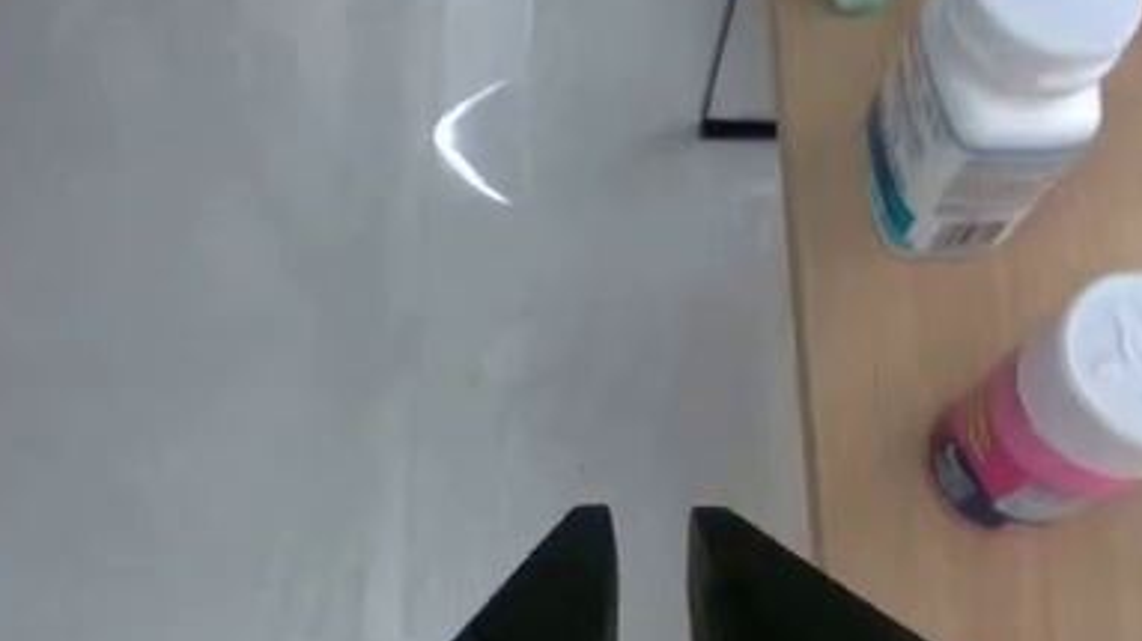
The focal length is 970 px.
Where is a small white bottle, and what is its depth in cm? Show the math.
Pixel: (985, 114)
Edge pixels: (907, 44), (1092, 139)
Size in pixels = sqrt((1092 - 907)^2 + (139 - 44)^2) = 208 px
True size: about 4.9 cm
Depth = focal length * true size / size in pixels = 970 * 4.9 / 208 = 22.9 cm
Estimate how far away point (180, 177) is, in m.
0.457
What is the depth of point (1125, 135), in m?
0.293
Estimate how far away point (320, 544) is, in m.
0.395
